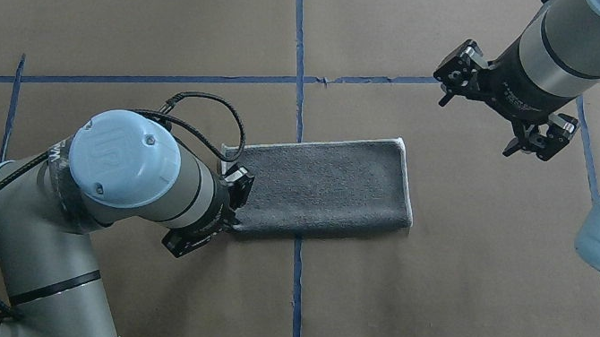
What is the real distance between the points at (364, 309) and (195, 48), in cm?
44.2
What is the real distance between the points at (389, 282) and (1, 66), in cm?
62.4
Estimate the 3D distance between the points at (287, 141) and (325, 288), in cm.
20.4
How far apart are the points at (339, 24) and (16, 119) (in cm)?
47.7
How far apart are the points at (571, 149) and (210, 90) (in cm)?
50.8
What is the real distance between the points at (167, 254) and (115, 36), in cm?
34.1
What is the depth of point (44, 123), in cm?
86.6
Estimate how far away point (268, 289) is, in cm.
79.4
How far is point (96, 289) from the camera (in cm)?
53.5
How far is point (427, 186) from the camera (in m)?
0.84
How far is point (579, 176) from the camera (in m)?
0.85
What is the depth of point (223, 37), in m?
0.92
